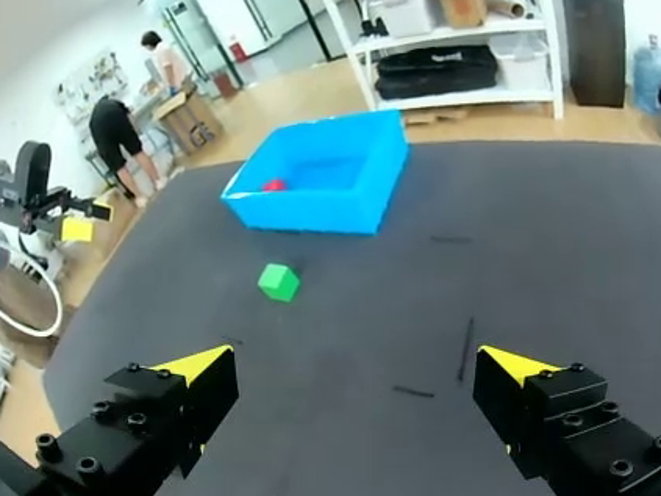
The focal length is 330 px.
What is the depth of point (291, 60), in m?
3.568
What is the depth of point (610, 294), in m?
0.238
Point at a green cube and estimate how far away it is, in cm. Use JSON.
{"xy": [278, 283], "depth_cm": 35.0}
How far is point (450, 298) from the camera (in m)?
0.302
